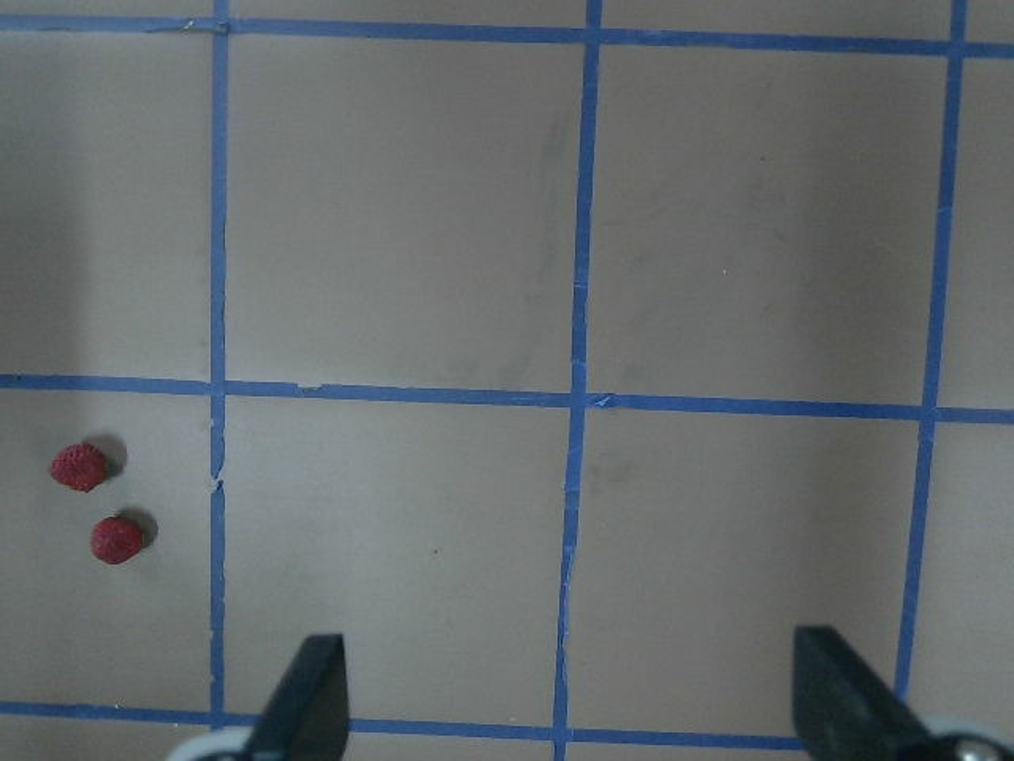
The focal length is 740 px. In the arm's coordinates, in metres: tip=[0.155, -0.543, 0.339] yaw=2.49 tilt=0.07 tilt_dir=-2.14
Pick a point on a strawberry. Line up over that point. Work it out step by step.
Strawberry: pixel (118, 538)
Going straight down, the gripper lands at: (536, 451)
Gap right in the image ≈ -0.278 m
Gap up in the image ≈ -0.050 m
Image right, in the arm's axes = (cos(yaw), sin(yaw)) = (cos(2.49), sin(2.49)) = (-0.795, 0.606)
Image up, in the arm's axes = (-sin(yaw), cos(yaw)) = (-0.606, -0.795)
Move = gap right × image right + gap up × image up = -0.278 × (-0.795, 0.606) + (-0.050) × (-0.606, -0.795) = (0.251, -0.129) m
Goal = tip + move = (0.155, -0.543) + (0.251, -0.129) = (0.406, -0.672) m
Length of the move = √(0.251² + (-0.129)²) = 0.282 m
Lined up to begin with (within 0.02 m)? 0.282 ≥ 0.02, so no
